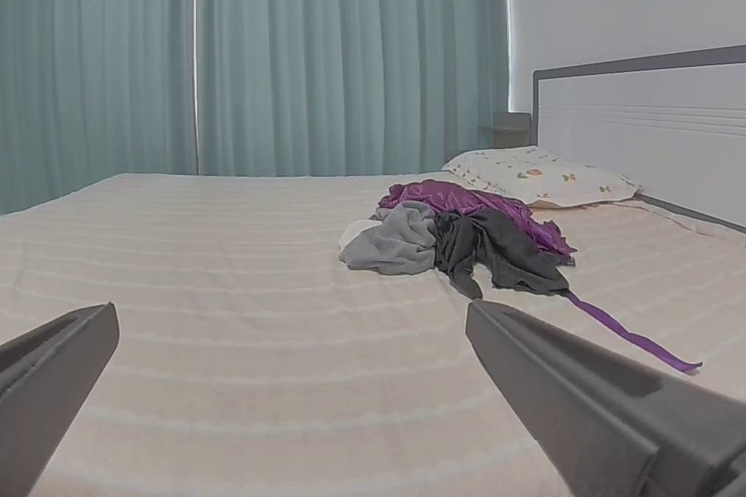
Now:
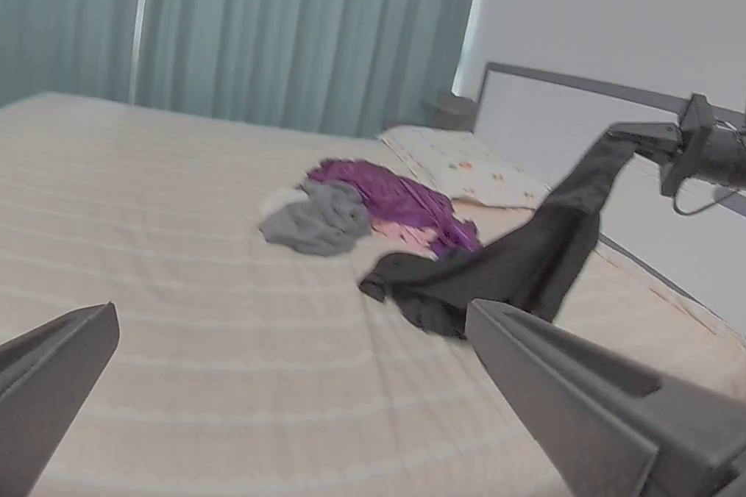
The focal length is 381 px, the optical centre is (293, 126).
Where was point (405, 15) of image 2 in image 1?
[444, 46]
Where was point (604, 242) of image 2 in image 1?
[693, 216]
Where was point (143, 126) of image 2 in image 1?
[213, 191]
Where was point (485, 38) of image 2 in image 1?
[526, 51]
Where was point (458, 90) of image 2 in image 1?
[513, 107]
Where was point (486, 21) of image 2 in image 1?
[524, 33]
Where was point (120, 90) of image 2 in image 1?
[187, 165]
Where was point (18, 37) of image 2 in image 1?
[83, 129]
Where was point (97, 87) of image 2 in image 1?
[165, 166]
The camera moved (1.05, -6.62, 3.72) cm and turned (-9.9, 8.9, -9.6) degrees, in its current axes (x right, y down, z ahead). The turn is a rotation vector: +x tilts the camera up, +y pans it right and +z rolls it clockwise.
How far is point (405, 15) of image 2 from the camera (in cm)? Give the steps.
Match in image 1: (444, 46)
Lens distortion: too large to triangulate
Depth by eye ≈ 191.4 cm
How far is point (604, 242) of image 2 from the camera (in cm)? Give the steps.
Match in image 1: (693, 216)
Lens distortion: too large to triangulate
Depth by eye ≈ 86.8 cm
